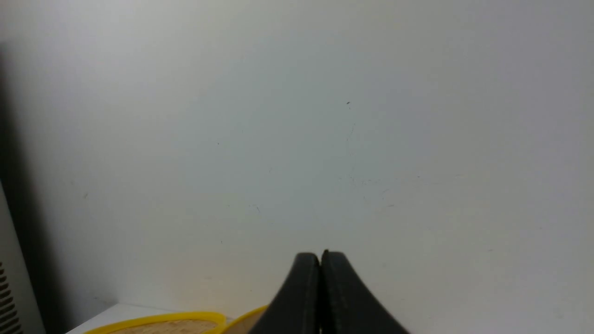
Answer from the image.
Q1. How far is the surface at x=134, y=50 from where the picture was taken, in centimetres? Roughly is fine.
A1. approx. 71 centimetres

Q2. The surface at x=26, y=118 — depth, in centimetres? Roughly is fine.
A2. approx. 87 centimetres

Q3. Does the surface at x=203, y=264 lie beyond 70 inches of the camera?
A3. no

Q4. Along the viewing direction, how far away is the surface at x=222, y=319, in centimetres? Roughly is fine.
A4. approx. 81 centimetres

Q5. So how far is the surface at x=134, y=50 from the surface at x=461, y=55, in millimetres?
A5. approx. 517 millimetres

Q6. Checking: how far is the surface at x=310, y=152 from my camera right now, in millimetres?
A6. approx. 635 millimetres

